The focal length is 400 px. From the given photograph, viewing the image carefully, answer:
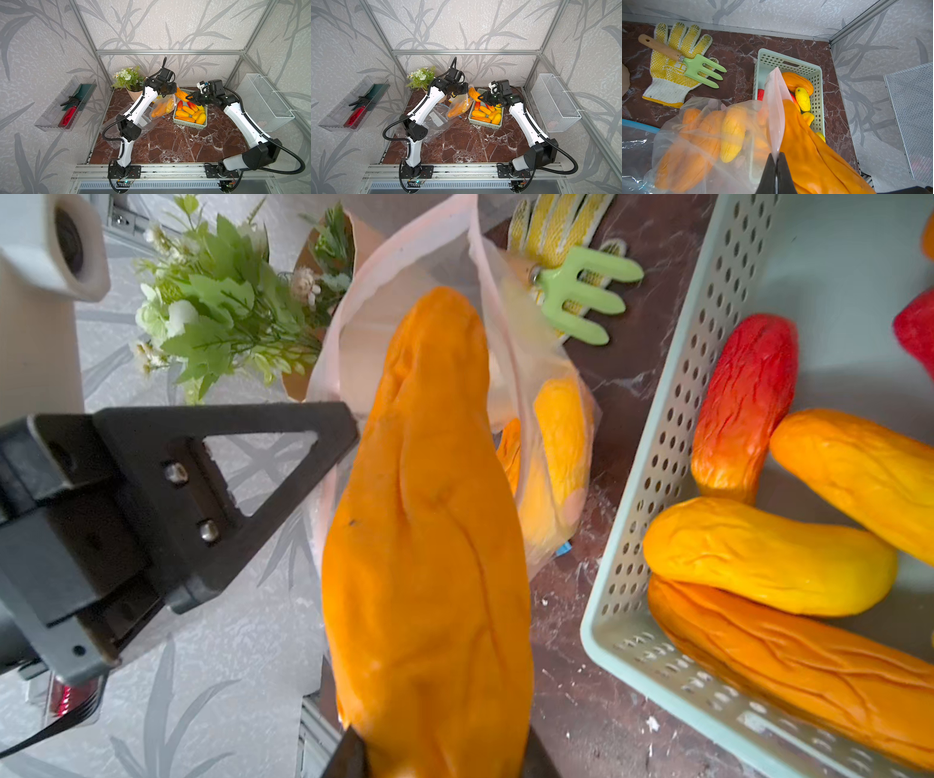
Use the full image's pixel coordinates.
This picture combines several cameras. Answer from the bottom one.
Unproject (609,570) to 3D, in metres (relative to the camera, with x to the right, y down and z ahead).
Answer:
(0.096, 0.054, 0.282)

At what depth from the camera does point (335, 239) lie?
42.4 cm

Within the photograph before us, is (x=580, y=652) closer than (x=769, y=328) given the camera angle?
No

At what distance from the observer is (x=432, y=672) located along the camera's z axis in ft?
0.248

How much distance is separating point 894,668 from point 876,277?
0.212 m

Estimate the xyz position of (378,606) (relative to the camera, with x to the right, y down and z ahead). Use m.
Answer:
(-0.018, 0.023, 0.079)

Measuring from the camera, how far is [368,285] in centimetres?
14.8

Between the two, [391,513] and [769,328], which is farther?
[769,328]

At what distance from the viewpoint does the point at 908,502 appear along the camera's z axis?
0.219 meters

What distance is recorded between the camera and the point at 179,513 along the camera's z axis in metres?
0.127

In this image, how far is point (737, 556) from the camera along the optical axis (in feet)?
0.848

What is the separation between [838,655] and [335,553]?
272 mm

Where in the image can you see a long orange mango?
(428, 548)

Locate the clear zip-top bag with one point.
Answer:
[410, 280]

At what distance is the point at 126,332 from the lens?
0.589 meters

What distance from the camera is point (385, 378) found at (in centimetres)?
10.4

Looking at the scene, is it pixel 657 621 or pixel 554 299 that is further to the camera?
pixel 554 299

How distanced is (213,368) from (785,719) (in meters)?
0.532

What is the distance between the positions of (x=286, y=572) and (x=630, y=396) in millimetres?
667
